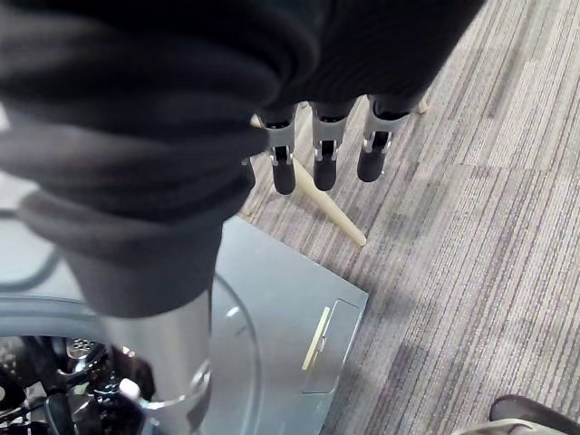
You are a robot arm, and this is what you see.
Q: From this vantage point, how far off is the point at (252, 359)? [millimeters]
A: 308
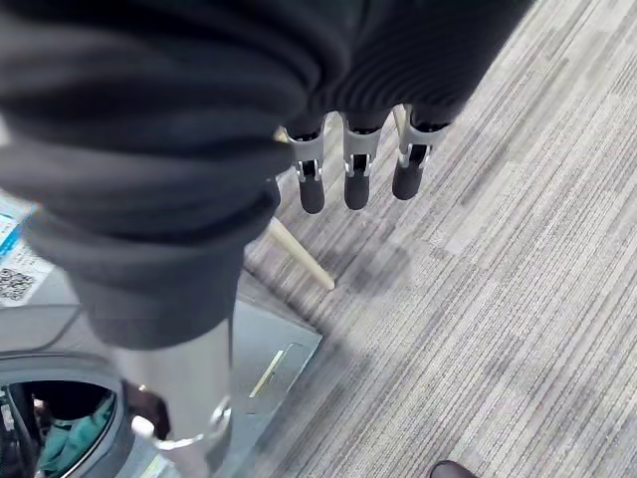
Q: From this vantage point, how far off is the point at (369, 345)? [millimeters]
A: 587
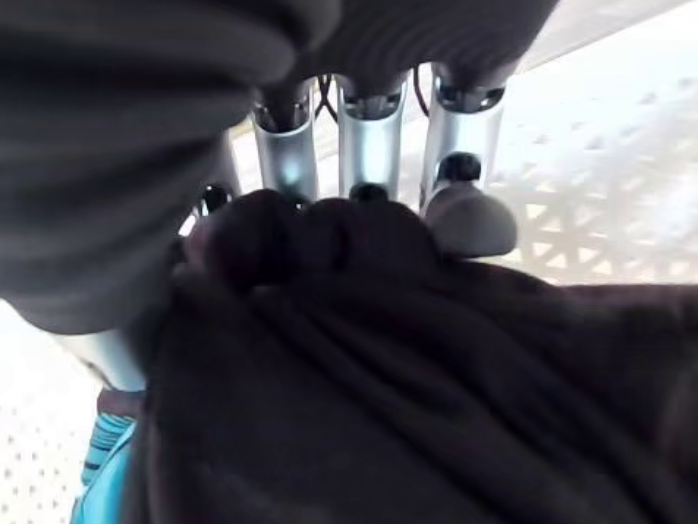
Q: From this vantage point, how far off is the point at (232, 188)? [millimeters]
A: 111
